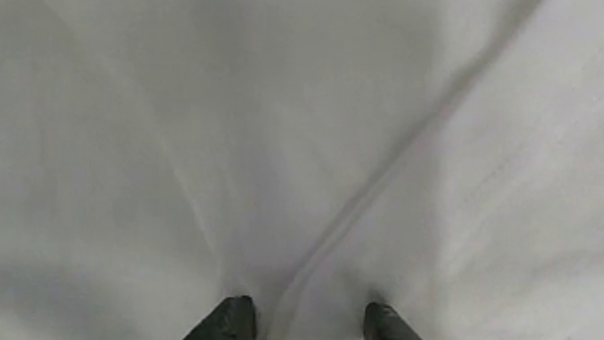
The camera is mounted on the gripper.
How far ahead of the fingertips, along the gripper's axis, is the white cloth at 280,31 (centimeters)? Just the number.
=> 2.8
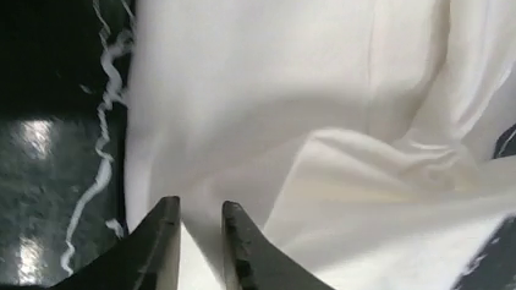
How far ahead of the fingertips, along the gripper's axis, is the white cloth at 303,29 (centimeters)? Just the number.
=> 5.9
